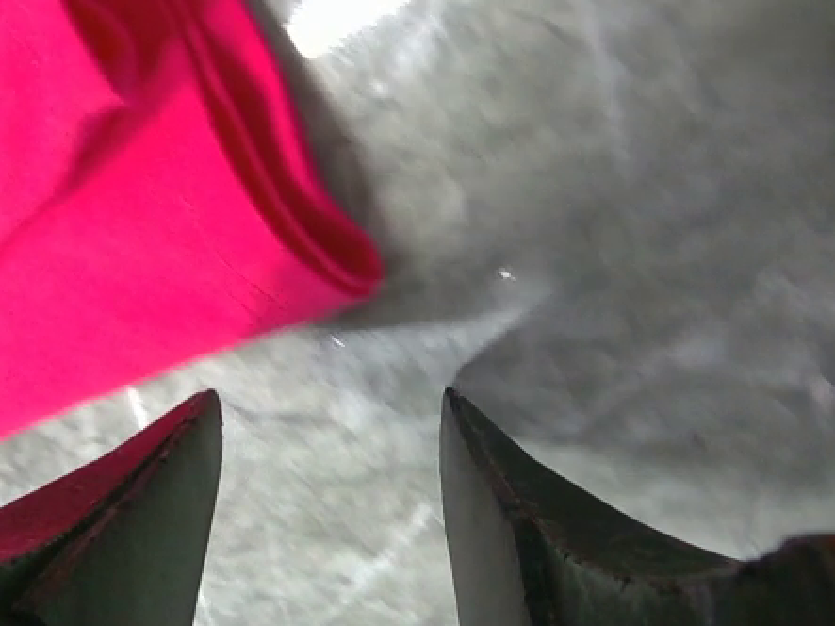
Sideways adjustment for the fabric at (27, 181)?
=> left 0.063 m
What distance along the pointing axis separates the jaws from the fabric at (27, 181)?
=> approx. 0.039 m
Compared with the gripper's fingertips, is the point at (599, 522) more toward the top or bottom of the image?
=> bottom
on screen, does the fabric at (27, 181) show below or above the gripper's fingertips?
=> above
